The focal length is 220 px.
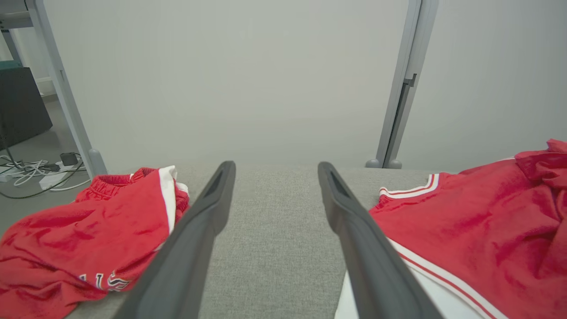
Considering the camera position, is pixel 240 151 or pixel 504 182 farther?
pixel 240 151

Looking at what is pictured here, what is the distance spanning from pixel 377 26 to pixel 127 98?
2.414 ft

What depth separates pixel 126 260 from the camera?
7.52 inches

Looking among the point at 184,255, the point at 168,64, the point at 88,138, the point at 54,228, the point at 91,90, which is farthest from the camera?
the point at 88,138

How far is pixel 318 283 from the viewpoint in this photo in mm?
196

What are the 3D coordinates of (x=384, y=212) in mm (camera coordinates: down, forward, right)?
(72, 270, 128)

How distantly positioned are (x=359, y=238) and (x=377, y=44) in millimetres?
609

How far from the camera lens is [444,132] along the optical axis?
2.078 feet

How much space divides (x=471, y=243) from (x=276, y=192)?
23.5 centimetres

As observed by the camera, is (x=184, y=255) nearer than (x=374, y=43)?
Yes

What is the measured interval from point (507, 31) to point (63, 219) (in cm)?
92.9

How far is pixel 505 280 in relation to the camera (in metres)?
0.184

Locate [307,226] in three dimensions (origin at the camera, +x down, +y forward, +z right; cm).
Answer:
(8.6, 25.9, 3.0)

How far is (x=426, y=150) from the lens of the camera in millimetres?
664

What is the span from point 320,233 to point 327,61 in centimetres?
47.3

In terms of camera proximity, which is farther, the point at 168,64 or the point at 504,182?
the point at 168,64

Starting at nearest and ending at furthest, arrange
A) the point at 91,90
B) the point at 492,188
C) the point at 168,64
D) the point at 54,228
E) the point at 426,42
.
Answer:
the point at 54,228, the point at 492,188, the point at 426,42, the point at 168,64, the point at 91,90

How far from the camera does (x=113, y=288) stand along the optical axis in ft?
0.573

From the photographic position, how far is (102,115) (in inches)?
26.93

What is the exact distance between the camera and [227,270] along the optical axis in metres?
0.209

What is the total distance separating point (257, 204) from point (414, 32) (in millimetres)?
577

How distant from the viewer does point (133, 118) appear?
0.680 meters

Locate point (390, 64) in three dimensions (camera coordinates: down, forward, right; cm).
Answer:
(-23.9, 56.4, 28.6)
